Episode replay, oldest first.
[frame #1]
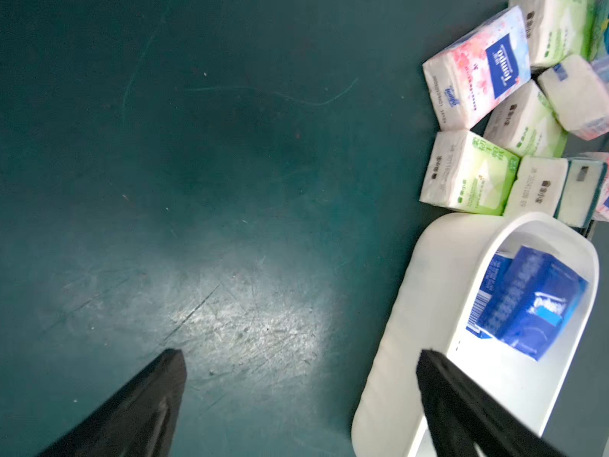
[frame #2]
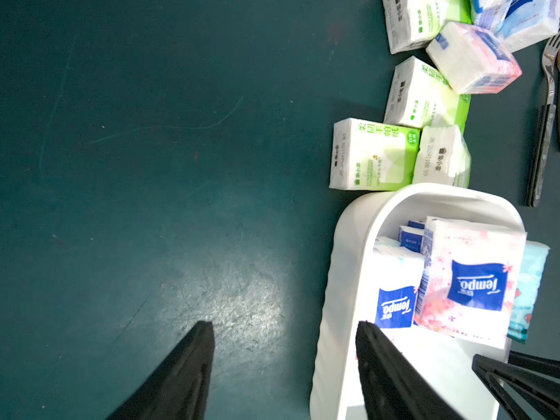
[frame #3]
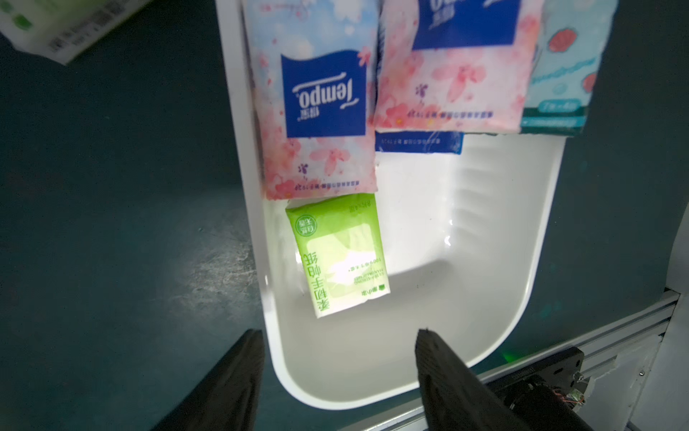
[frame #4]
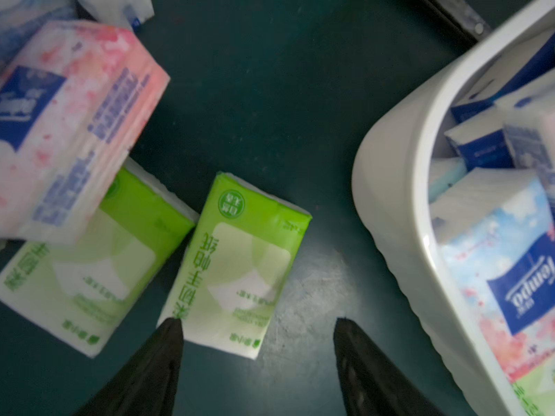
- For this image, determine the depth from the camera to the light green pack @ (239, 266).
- 0.110 metres
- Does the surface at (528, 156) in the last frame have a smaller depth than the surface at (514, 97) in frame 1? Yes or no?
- yes
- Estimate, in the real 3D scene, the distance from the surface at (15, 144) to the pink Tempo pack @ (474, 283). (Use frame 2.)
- 0.312 metres
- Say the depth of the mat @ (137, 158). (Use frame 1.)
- 0.129 metres
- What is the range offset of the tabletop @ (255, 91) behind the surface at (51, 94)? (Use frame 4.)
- 0.056 metres
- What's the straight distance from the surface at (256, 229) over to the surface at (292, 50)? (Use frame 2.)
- 0.137 metres
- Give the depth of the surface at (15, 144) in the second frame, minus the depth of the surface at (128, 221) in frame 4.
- 0.047 metres
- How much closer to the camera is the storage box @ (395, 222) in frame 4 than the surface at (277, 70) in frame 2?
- 0.091 metres
